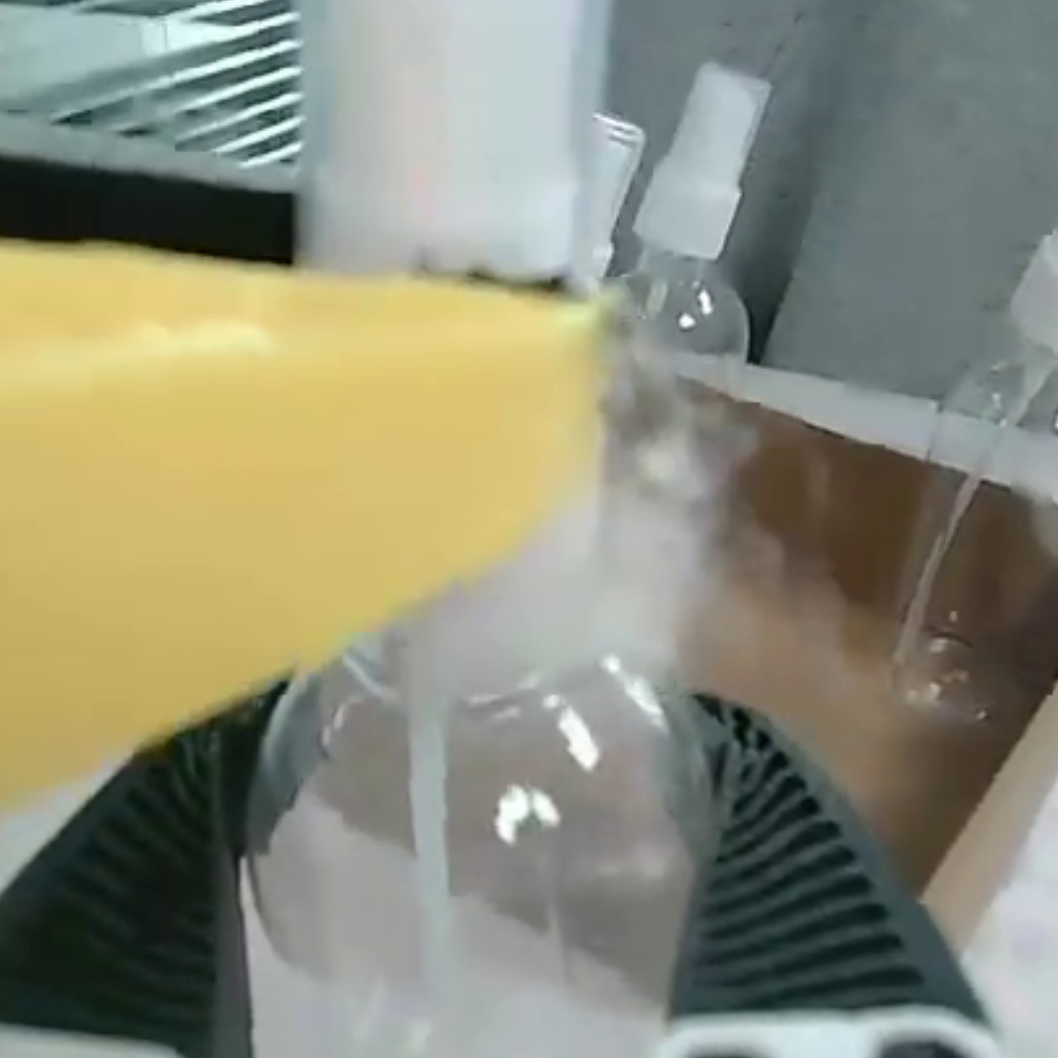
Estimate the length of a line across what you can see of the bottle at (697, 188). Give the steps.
Real size: about 7.8 cm
Endpoints: (685, 351), (706, 67)
Size in pixels = sqrt((706 - 685)^2 + (351 - 67)^2) = 285 px
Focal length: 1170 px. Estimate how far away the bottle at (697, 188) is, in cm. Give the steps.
Depth = focal length * real size / size in pixels = 1170 * 7.8 / 285 = 32.0 cm
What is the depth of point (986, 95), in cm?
42.2
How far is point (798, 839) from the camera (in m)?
0.10
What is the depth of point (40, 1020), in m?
0.08
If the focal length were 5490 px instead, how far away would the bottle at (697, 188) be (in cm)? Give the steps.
Depth = focal length * real size / size in pixels = 5490 * 7.8 / 285 = 150.3 cm
